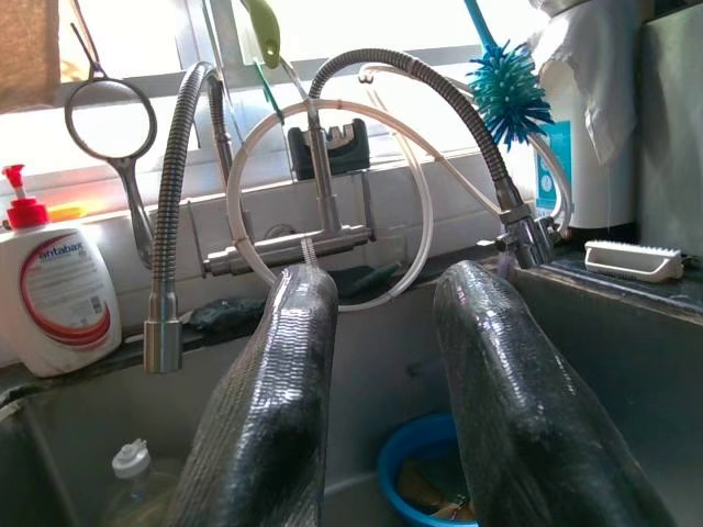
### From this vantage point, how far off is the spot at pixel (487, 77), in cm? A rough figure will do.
36 centimeters

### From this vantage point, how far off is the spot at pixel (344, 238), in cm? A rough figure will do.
47 centimeters

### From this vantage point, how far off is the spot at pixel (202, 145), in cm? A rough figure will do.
45 centimeters

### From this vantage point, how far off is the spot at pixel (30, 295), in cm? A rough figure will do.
37 centimeters

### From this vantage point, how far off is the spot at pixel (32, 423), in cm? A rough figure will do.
37 centimeters

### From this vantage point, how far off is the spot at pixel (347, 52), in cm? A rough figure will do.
40 centimeters

